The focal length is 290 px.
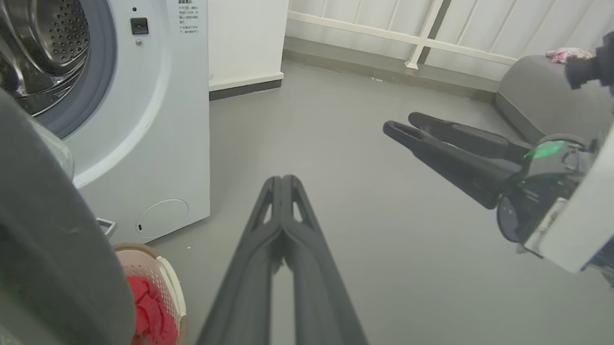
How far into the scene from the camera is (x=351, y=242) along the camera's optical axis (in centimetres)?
79.0

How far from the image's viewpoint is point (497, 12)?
1633mm

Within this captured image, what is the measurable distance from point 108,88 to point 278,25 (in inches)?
38.07

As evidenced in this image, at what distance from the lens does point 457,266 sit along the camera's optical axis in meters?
0.800

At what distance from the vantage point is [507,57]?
1768 mm

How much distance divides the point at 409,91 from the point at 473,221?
0.971 meters

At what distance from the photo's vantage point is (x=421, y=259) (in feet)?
2.608

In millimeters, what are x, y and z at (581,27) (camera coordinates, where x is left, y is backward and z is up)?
(-1535, -1571, 810)

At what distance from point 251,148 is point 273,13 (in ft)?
1.953

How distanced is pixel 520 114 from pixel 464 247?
0.935m

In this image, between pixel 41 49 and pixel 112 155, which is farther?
pixel 41 49

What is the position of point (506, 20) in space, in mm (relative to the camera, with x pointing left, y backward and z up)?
(-1150, -1645, 874)

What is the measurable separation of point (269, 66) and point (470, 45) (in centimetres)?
131.5

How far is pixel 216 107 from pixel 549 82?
143.0cm

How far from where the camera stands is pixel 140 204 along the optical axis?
0.550 meters

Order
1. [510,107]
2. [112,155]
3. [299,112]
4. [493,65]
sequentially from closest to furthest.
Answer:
[112,155]
[299,112]
[510,107]
[493,65]

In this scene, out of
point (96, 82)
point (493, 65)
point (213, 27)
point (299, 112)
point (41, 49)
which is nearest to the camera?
point (96, 82)

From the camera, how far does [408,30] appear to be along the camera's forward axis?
5.914 ft

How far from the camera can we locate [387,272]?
0.741 meters

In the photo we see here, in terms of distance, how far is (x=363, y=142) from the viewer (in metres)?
1.179

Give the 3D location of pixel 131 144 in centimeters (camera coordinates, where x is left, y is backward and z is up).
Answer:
(29.3, -46.7, 4.6)

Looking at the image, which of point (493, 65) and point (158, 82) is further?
point (493, 65)

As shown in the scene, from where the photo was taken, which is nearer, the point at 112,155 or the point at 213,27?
the point at 112,155
